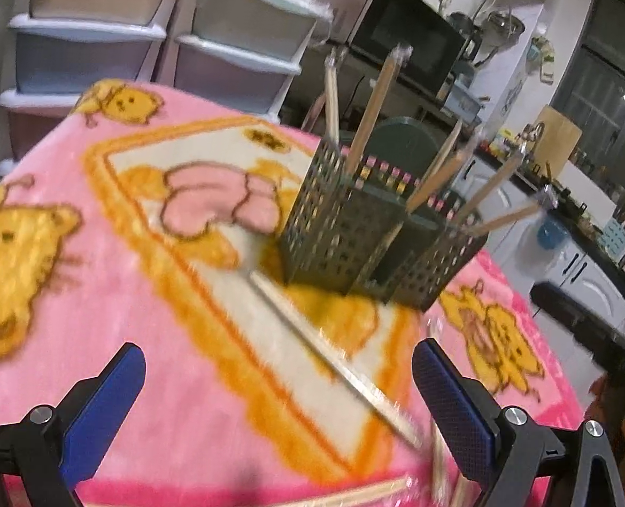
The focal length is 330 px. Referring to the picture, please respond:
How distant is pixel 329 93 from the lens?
0.261 meters

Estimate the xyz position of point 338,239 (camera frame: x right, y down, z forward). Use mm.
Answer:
(21, -12, 273)

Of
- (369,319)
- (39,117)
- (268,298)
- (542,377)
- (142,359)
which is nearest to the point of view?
(142,359)

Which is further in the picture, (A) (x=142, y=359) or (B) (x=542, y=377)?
(B) (x=542, y=377)

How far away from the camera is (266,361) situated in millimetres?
214

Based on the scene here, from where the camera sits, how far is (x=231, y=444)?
15.8 cm

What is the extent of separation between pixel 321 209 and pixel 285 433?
0.528ft

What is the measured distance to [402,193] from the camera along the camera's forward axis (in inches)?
13.10

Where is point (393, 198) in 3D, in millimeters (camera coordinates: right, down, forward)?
(64, -43, 252)

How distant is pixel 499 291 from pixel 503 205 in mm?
1301

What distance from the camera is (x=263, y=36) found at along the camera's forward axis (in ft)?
2.072

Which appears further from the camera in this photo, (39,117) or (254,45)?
(254,45)

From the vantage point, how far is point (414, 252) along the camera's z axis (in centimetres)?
29.5

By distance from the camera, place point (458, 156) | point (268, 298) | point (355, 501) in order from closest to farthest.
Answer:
point (355, 501) → point (458, 156) → point (268, 298)

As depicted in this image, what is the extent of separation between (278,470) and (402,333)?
188 mm

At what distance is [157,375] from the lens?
168 mm

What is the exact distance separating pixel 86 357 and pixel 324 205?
0.194 m

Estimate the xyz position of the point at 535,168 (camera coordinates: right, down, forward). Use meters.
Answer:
(1.431, -0.536, 1.693)

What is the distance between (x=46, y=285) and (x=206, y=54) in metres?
0.639

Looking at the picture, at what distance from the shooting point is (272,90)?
0.790 meters

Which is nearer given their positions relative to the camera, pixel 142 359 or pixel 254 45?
pixel 142 359

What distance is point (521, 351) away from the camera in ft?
1.318

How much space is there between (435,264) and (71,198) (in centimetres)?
35.0
